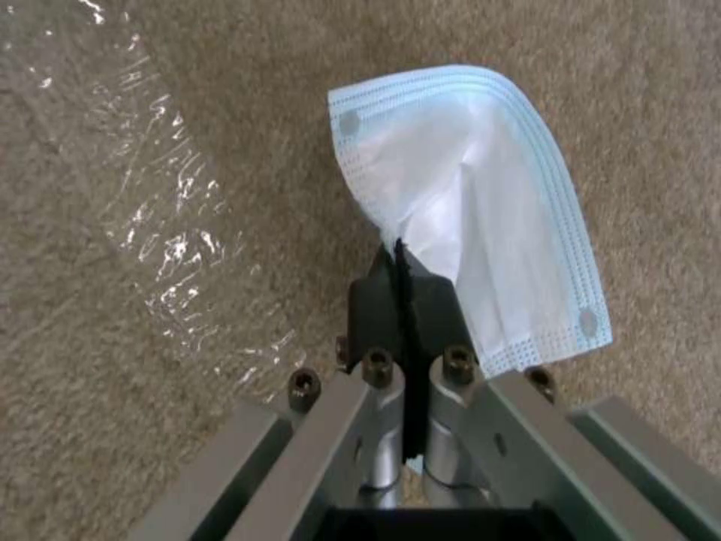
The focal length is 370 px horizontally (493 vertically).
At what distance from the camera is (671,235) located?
0.25 metres

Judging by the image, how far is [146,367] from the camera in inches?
6.26

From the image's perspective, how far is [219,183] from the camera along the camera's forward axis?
166mm

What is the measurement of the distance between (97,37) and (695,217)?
369 millimetres

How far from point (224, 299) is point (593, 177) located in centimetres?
22.7

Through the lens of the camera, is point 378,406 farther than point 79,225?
No

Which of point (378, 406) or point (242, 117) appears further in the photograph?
point (242, 117)

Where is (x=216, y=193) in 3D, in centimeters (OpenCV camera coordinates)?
(-6.6, -2.6, 16.6)

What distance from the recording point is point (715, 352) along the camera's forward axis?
267mm

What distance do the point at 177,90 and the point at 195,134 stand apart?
1.6 centimetres

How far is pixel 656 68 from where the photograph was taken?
0.805 feet

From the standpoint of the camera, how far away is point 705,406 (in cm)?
26.5

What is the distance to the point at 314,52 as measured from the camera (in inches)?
7.01

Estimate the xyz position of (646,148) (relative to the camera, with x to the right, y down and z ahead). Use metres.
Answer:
(0.193, -0.062, 0.244)

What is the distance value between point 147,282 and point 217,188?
43 mm

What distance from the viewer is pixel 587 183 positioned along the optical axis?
229 mm

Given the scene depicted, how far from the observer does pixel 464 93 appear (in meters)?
0.15

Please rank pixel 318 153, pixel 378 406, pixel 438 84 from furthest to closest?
pixel 318 153 → pixel 438 84 → pixel 378 406

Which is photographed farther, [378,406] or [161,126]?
[161,126]

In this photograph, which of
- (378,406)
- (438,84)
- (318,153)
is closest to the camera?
(378,406)

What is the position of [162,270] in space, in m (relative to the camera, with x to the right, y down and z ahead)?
(-0.088, 0.000, 0.160)

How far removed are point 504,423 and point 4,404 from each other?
18.6 cm

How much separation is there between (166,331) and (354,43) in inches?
5.41
